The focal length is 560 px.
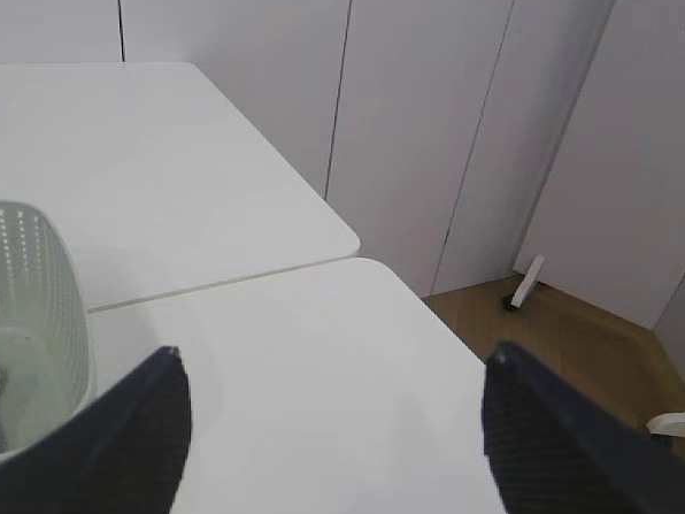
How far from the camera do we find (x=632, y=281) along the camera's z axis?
4.865ft

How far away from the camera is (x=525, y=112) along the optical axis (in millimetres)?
1411

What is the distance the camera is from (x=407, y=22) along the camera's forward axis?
3.654 feet

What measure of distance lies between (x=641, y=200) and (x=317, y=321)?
122.1cm

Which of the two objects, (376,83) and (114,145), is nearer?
(114,145)

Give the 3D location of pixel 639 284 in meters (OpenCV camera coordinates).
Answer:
(0.767, 0.071, 1.473)

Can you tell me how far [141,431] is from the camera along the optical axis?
93 mm

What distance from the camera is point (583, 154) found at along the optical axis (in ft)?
4.751

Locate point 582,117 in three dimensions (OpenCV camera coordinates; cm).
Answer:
(60.1, -35.0, 141.8)

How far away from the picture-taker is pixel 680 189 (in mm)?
1314

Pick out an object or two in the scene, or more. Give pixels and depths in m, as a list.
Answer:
- basket (27, 286): 0.386 m

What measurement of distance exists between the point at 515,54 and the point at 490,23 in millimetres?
120

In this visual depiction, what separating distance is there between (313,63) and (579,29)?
69.2 cm

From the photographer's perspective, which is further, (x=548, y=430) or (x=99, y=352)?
(x=99, y=352)

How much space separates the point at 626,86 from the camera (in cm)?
131.8

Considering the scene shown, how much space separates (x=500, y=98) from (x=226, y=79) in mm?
680

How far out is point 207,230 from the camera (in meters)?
0.531
